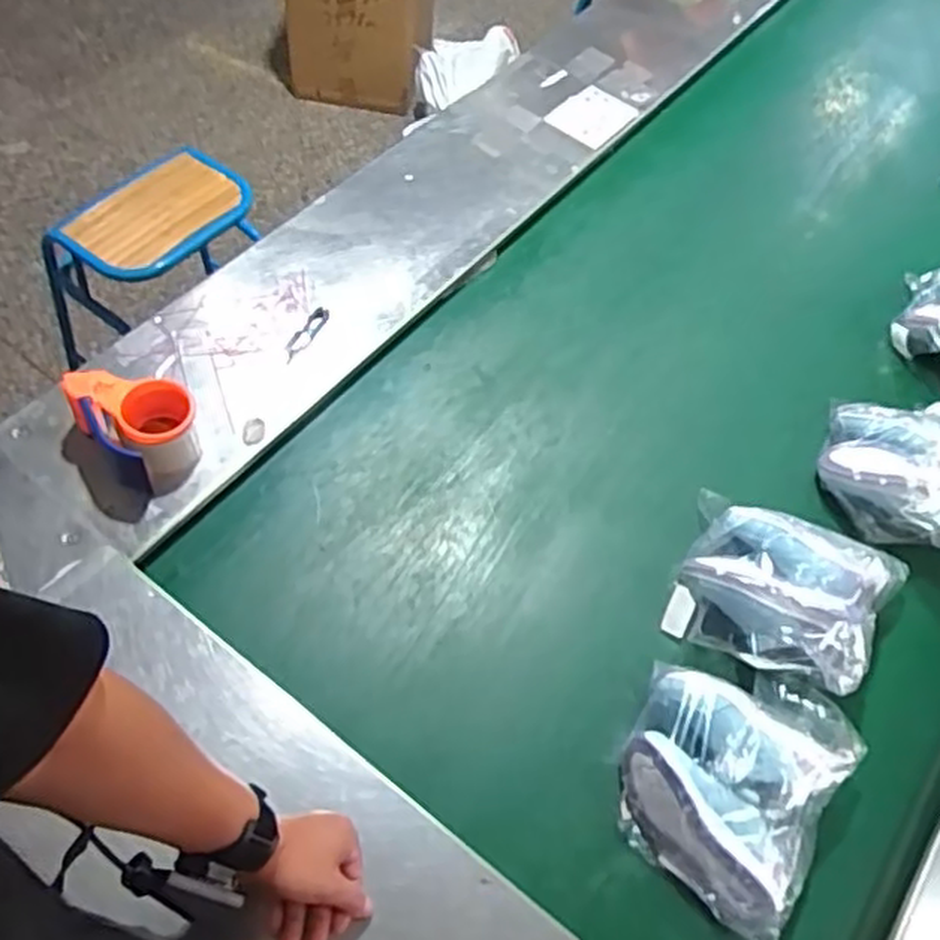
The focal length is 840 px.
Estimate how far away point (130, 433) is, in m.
0.90
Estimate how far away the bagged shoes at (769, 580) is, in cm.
89.7
